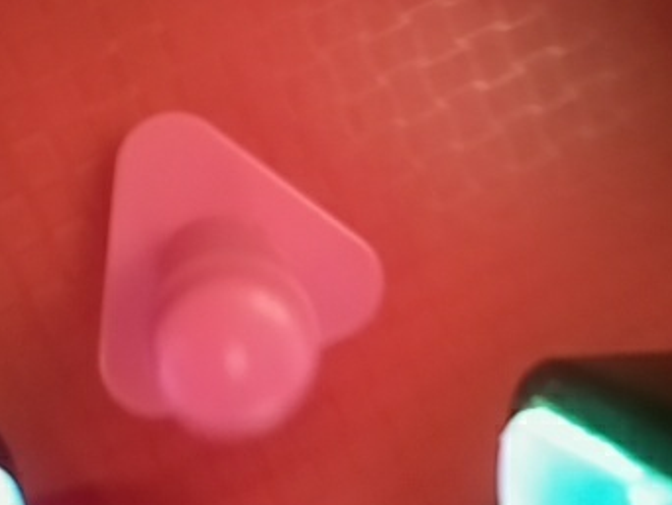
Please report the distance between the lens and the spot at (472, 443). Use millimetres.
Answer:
128 millimetres.
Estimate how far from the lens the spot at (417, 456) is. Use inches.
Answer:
5.0 inches.
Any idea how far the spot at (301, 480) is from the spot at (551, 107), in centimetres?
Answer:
8.4 centimetres.
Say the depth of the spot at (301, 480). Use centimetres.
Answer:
12.2 centimetres.
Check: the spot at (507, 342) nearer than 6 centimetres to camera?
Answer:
No.
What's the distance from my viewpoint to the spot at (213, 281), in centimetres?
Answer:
5.9 centimetres.
